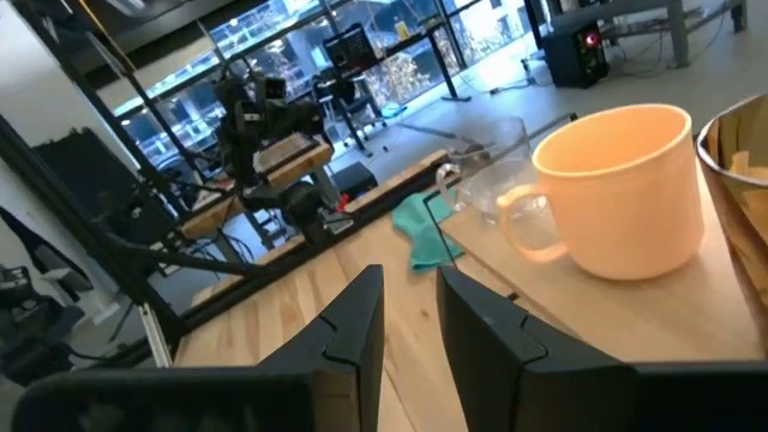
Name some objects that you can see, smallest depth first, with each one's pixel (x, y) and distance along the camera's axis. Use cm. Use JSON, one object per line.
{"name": "orange mug", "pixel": [619, 185], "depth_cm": 20.8}
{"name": "wooden board", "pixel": [699, 311], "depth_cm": 21.4}
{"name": "wooden board", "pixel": [419, 393], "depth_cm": 43.7}
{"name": "teal cloth", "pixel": [412, 217], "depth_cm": 79.4}
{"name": "wooden board", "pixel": [228, 281], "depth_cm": 95.3}
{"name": "wooden board", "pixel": [371, 196], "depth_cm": 99.4}
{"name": "black computer tower", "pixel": [575, 58], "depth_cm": 327.9}
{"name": "black desk", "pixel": [429, 33], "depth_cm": 462.7}

